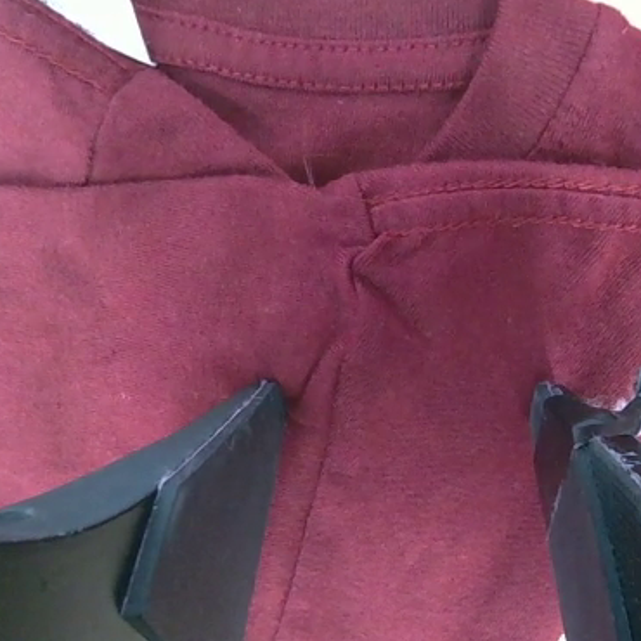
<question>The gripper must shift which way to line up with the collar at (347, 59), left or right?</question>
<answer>Left.</answer>
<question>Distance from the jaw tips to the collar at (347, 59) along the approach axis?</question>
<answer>Around 4.1 cm.</answer>
